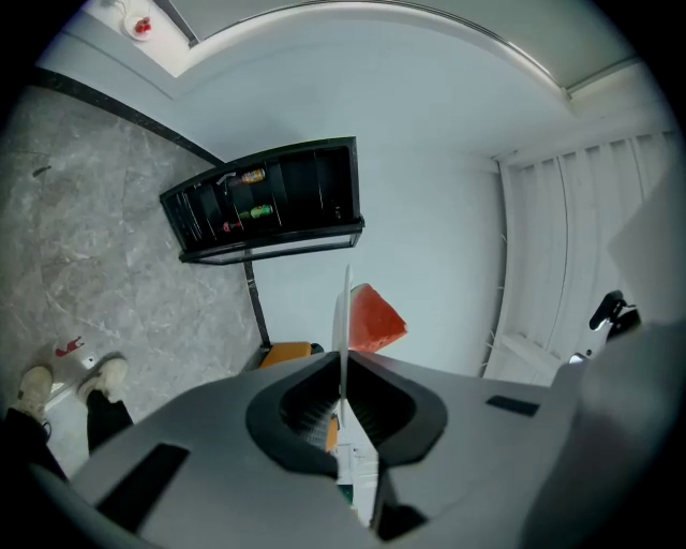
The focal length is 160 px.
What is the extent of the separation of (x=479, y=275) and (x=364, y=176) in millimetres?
1442

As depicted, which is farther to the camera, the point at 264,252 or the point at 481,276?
the point at 481,276

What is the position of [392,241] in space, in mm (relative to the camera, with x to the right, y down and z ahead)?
(420, -265, 1322)

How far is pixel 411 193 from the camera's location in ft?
4.077

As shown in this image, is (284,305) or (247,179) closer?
(247,179)

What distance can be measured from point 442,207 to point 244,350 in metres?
2.177

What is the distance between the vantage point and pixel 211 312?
0.970m

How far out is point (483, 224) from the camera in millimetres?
1244

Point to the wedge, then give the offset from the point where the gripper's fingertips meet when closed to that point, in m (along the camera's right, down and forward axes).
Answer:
(375, 321), offset (0.022, -0.009, 0.035)

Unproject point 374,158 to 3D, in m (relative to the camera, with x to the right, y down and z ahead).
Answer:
(0.268, -0.980, 1.198)

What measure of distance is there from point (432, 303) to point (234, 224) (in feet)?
5.460

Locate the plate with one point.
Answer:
(345,312)

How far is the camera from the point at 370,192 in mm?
1262

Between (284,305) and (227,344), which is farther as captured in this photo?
(284,305)

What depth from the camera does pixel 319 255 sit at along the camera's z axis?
1.366m

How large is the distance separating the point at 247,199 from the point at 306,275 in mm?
769

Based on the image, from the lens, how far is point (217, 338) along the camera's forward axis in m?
0.974

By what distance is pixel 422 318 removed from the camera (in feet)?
4.676

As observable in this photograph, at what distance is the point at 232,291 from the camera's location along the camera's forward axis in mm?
1223
